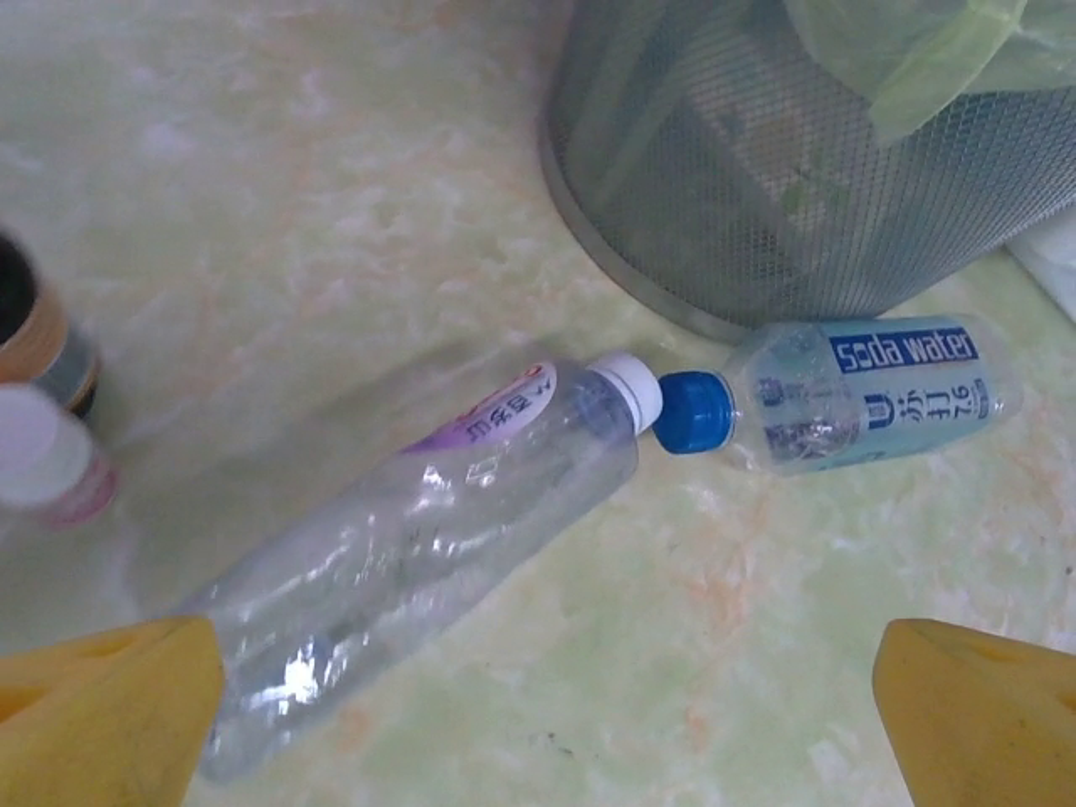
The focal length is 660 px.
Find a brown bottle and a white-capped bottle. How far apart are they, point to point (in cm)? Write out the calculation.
Brown bottle: at (31, 337), depth ≈ 17.5 cm
White-capped bottle: at (422, 557), depth ≈ 18.6 cm
Gap in the image plane ≈ 12.0 cm
Depth gap = 18.6 - 17.5 = 1.1 cm
Straight-line distance = sqrt(gap in the image plane^2 + depth gap^2) = sqrt(12.0^2 + 1.1^2) = 12.1 cm
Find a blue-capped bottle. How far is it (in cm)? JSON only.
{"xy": [858, 395], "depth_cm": 25.2}
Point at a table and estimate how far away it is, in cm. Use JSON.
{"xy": [305, 152], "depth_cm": 29.1}
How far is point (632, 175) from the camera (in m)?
0.273
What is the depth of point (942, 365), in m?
0.271
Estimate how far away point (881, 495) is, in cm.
30.9
